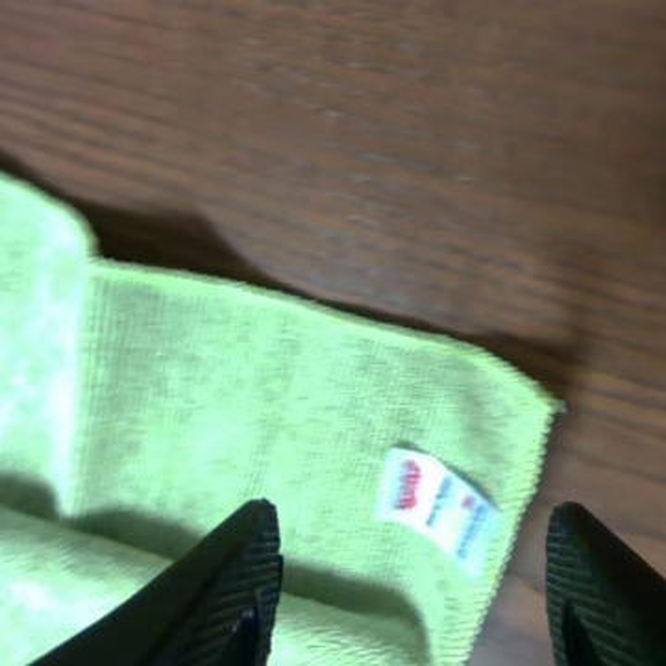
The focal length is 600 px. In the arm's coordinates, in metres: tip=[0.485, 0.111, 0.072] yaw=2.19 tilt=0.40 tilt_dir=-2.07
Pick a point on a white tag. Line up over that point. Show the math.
White tag: at (428, 500)
Going straight down, the gripper lands at: (458, 435)
Gap right in the picture ~ -0.008 m
Gap up in the picture ~ -0.020 m
Picture right, in the arm's axes = (cos(yaw), sin(yaw)) = (cos(2.19), sin(2.19)) = (-0.580, 0.814)
Picture up, in the arm's axes = (-sin(yaw), cos(yaw)) = (-0.814, -0.580)
Move = gap right * picture right + gap up * picture up = -0.008 * (-0.580, 0.814) + (-0.020) * (-0.814, -0.580) = (0.021, 0.005) m
Target = tip + move = (0.485, 0.111) + (0.021, 0.005) = (0.506, 0.116) m
Length of the move = sqrt(0.021**2 + 0.005**2) = 0.022 m
Lined up already (within 0.02 m)? 0.022 >= 0.02, so no
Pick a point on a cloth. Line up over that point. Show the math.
Cloth: at (74, 396)
Going straight down, the gripper lands at: (458, 435)
Gap right in the picture ~ -0.125 m
Gap up in the picture ~ 0.006 m
Picture right, in the arm's axes = (cos(yaw), sin(yaw)) = (cos(2.19), sin(2.19)) = (-0.580, 0.814)
Picture up, in the arm's axes = (-sin(yaw), cos(yaw)) = (-0.814, -0.580)
Move = gap right * picture right + gap up * picture up = -0.125 * (-0.580, 0.814) + 0.006 * (-0.814, -0.580) = (0.068, -0.105) m
Target = tip + move = (0.485, 0.111) + (0.068, -0.105) = (0.553, 0.006) m
Length of the move = sqrt(0.068**2 + (-0.105)**2) = 0.125 m
Lined up already (within 0.02 m)? 0.125 >= 0.02, so no
